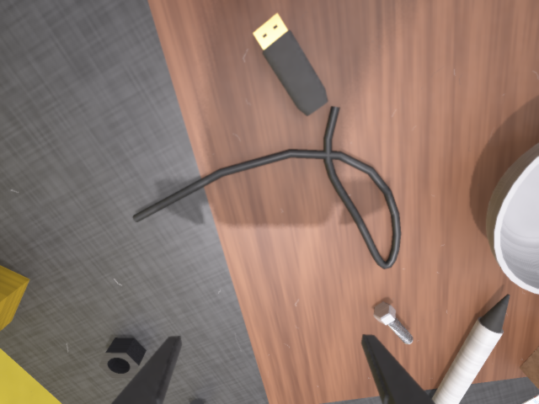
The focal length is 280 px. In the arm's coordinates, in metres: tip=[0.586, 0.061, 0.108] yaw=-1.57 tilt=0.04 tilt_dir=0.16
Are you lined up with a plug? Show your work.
Plug: pixel (290, 66)
Going straight down, the gripper lands at: (271, 253)
Gap right in the picture ≈ 0.010 m
Gap up in the picture ≈ 0.111 m
Picture right, in the arm's axes = (cos(yaw), sin(yaw)) = (cos(-1.57), sin(-1.57)) = (0.001, -1.000)
Picture up, in the arm's axes = (-sin(yaw), cos(yaw)) = (1.000, 0.001)
Move = gap right × picture right + gap up × picture up = 0.010 × (0.001, -1.000) + 0.111 × (1.000, 0.001) = (0.111, -0.010) m
Target = tip + move = (0.586, 0.061) + (0.111, -0.010) = (0.697, 0.051) m
Length of the move = √(0.111² + (-0.010)²) = 0.111 m
Lined up (within 0.02 m)? 0.111 ≥ 0.02, so no
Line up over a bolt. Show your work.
Bolt: pixel (388, 318)
Going straight down, the gripper lands at: (271, 253)
Gap right in the picture ≈ 0.078 m
Gap up in the picture ≈ -0.043 m
Picture right, in the arm's axes = (cos(yaw), sin(yaw)) = (cos(-1.57), sin(-1.57)) = (0.001, -1.000)
Picture up, in the arm's axes = (-sin(yaw), cos(yaw)) = (1.000, 0.001)
Move = gap right × picture right + gap up × picture up = 0.078 × (0.001, -1.000) + (-0.043) × (1.000, 0.001) = (-0.043, -0.078) m
Target = tip + move = (0.586, 0.061) + (-0.043, -0.078) = (0.543, -0.017) m
Length of the move = √((-0.043)² + (-0.078)²) = 0.089 m
Lined up already (within 0.02 m)? 0.089 ≥ 0.02, so no
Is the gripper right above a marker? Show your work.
Marker: pixel (472, 354)
Going straight down, the gripper lands at: (271, 253)
Gap right in the picture ≈ 0.143 m
Gap up in the picture ≈ -0.076 m
Picture right, in the arm's axes = (cos(yaw), sin(yaw)) = (cos(-1.57), sin(-1.57)) = (0.001, -1.000)
Picture up, in the arm's axes = (-sin(yaw), cos(yaw)) = (1.000, 0.001)
Move = gap right × picture right + gap up × picture up = 0.143 × (0.001, -1.000) + (-0.076) × (1.000, 0.001) = (-0.076, -0.143) m
Target = tip + move = (0.586, 0.061) + (-0.076, -0.143) = (0.510, -0.082) m
Length of the move = √((-0.076)² + (-0.143)²) = 0.162 m
Lined up (within 0.02 m)? 0.162 ≥ 0.02, so no
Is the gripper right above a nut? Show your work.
Nut: pixel (124, 351)
Going straight down, the gripper lands at: (271, 253)
Gap right in the picture ≈ -0.107 m
Gap up in the picture ≈ -0.074 m
Picture right, in the arm's axes = (cos(yaw), sin(yaw)) = (cos(-1.57), sin(-1.57)) = (0.001, -1.000)
Picture up, in the arm's axes = (-sin(yaw), cos(yaw)) = (1.000, 0.001)
Move = gap right × picture right + gap up × picture up = -0.107 × (0.001, -1.000) + (-0.074) × (1.000, 0.001) = (-0.074, 0.107) m
Target = tip + move = (0.586, 0.061) + (-0.074, 0.107) = (0.512, 0.168) m
Length of the move = √((-0.074)² + 0.107²) = 0.130 m
Lined up (within 0.02 m)? 0.130 ≥ 0.02, so no
